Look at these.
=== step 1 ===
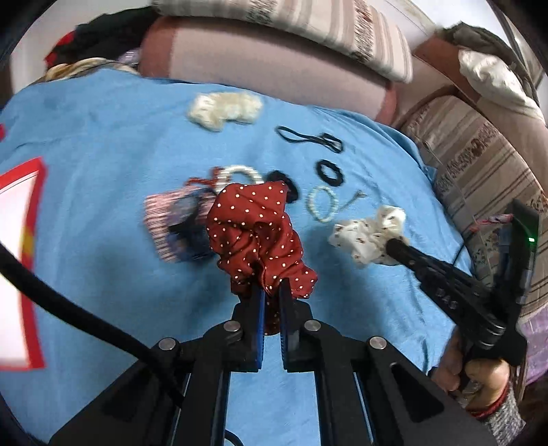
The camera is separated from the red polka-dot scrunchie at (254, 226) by 119 millimeters.
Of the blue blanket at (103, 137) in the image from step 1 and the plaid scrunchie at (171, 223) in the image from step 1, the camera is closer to the plaid scrunchie.
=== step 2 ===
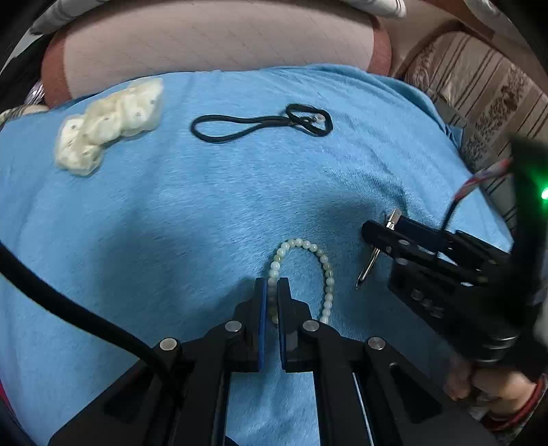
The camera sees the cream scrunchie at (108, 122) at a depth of 126 millimeters.
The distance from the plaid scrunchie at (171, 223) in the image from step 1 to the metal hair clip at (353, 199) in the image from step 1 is 276 millimeters.
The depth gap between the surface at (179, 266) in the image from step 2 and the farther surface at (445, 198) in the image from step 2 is 75 millimeters.
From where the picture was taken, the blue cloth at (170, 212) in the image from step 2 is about 131 millimeters away.
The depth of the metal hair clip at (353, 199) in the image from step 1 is 329 millimeters.
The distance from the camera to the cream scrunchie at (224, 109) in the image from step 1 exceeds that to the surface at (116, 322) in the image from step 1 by 154 millimeters.
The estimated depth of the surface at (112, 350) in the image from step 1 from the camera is 122 millimeters.
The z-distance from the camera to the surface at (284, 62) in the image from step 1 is 404 millimeters.
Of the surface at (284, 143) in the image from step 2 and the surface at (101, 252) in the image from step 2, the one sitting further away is the surface at (284, 143) in the image from step 2.
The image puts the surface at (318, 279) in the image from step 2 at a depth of 138 millimeters.
